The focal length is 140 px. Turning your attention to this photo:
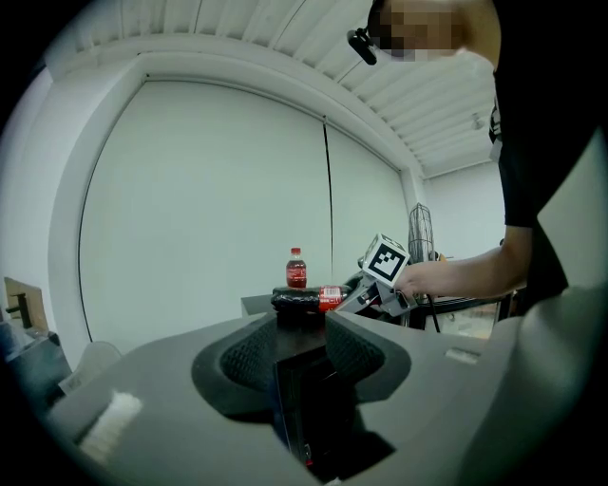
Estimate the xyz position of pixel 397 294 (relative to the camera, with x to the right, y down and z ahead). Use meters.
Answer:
(0.183, 0.102, 0.246)

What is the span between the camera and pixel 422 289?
0.243 metres

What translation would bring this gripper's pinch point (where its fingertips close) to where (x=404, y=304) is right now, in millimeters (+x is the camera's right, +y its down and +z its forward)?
(197, 73, 139)

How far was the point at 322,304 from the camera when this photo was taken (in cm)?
28.8

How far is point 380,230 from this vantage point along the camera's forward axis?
151.6cm

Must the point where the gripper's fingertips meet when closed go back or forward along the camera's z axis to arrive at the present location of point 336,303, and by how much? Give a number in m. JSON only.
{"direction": "forward", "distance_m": 0.175}

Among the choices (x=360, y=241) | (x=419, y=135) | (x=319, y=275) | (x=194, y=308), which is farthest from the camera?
(x=419, y=135)

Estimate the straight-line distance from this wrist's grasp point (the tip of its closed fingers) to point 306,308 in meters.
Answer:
0.209

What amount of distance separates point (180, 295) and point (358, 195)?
159.9 centimetres

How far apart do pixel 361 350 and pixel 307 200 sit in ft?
3.389

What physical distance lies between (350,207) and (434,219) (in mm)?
2294

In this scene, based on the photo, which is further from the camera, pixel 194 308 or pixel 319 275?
pixel 319 275

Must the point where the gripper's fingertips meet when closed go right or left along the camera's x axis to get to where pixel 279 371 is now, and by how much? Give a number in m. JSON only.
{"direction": "left", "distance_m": 0.041}

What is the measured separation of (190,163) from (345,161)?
1.302 meters

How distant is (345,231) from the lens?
1.212 meters

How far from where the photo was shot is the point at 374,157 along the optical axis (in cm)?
162.8

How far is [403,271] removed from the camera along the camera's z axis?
9.84 inches

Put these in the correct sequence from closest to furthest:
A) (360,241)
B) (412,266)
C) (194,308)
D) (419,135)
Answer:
(412,266), (194,308), (360,241), (419,135)

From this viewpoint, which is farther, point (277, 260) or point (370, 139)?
point (370, 139)

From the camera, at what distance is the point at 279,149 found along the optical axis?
0.930 metres

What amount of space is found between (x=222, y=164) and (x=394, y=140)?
218.2cm

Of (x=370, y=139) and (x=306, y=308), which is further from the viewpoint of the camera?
(x=370, y=139)

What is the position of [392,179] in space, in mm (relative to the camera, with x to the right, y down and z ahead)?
(1305, -943, 1838)

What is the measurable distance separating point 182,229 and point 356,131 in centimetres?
188.4

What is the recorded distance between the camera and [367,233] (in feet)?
4.507

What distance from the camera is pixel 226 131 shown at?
0.733 m

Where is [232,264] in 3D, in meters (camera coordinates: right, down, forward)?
(-0.401, 0.117, 0.738)
